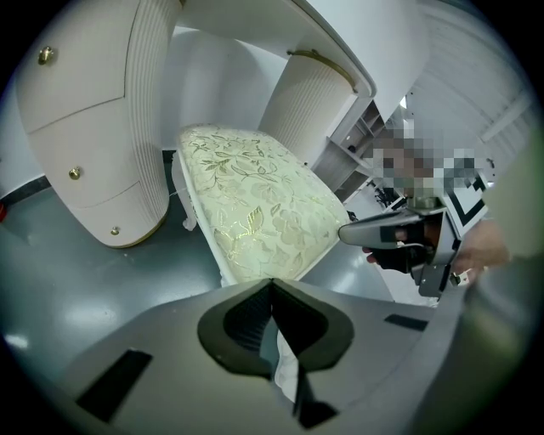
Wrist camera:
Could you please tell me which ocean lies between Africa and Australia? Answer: The Indian Ocean lies between Africa and Australia.
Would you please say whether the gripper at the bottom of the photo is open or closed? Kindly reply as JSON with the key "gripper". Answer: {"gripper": "closed"}
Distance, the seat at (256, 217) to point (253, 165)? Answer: 9 cm
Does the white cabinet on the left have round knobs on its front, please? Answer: Yes, it does
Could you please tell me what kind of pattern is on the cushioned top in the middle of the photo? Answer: Gold floral and leaf pattern
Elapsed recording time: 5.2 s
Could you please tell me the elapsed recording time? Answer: 5.2 s
